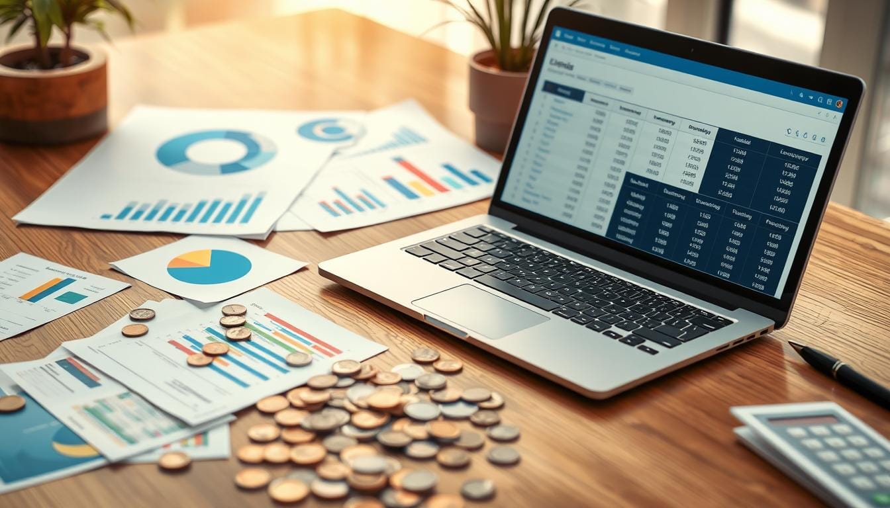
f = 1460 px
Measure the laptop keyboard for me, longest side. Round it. I'd put the laptop keyboard at 25 cm.
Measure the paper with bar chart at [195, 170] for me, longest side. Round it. I'd put the paper with bar chart at [195, 170] at 34 cm.
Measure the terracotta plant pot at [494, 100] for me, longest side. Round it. I'd put the terracotta plant pot at [494, 100] at 10 cm.
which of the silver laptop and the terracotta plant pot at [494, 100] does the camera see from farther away The terracotta plant pot is the more distant one.
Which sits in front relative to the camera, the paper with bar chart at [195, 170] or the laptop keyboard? It's the laptop keyboard.
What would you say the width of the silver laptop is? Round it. 28 cm, roughly.
